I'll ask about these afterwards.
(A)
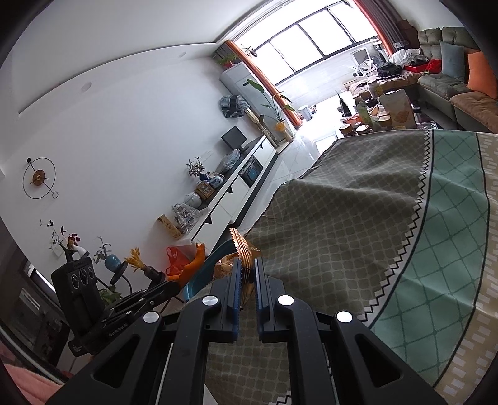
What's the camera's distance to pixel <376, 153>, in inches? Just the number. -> 9.1
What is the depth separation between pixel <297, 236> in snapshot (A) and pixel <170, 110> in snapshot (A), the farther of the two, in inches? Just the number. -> 71.7
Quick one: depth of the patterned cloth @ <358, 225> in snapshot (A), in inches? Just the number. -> 7.3
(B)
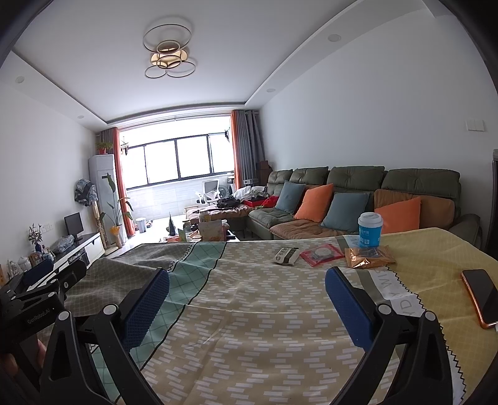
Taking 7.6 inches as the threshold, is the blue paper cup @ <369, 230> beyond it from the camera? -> yes
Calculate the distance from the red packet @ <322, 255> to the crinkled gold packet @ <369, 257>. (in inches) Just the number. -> 3.9
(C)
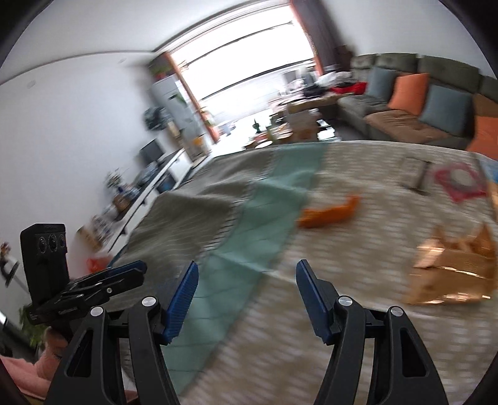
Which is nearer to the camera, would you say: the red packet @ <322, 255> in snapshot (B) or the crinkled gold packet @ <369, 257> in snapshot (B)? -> crinkled gold packet
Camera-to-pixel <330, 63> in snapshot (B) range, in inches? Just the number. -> 63.4
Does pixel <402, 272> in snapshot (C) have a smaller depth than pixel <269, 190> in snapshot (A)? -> yes
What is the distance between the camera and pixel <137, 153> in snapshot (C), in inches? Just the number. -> 88.8
